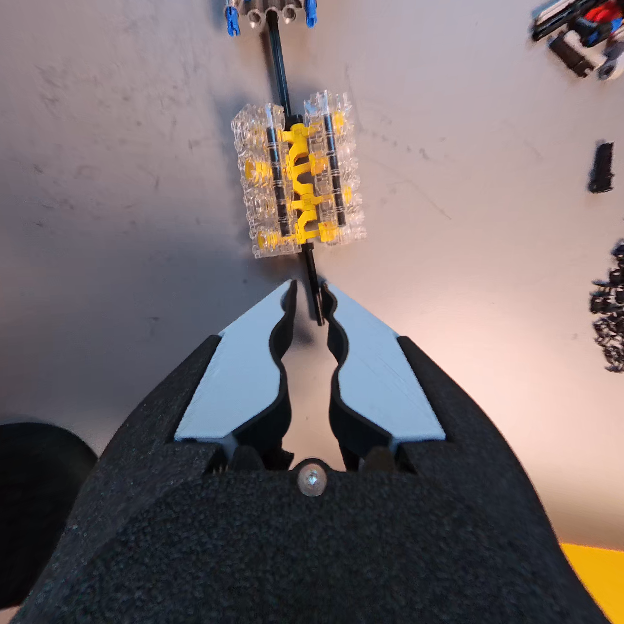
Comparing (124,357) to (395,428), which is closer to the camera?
(395,428)

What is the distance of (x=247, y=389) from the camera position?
0.07 meters

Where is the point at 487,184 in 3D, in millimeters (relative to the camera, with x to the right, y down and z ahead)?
(97, -70, 144)

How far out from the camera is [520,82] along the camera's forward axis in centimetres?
13.3

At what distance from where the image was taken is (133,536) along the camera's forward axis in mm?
44

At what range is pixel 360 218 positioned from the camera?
0.438 ft

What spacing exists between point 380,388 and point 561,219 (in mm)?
160

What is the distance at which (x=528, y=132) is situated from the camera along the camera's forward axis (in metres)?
0.14

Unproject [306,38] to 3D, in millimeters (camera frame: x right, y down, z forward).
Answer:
(-2, -135, 129)

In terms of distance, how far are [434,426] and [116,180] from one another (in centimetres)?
18.7

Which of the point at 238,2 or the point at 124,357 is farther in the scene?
the point at 124,357

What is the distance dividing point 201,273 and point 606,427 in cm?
28.3

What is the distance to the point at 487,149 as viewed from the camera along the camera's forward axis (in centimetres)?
14.0

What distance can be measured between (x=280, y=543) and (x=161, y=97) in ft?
0.62

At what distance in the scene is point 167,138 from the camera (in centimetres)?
13.8

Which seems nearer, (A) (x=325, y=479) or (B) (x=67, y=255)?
(A) (x=325, y=479)

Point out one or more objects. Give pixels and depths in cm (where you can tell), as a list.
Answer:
- black axle [314, 297]: 15.4 cm
- clear block [262, 203]
- grey beam [270, 13]: 12.0 cm
- yellow sheet [594, 580]: 16.7 cm

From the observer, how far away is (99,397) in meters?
0.17
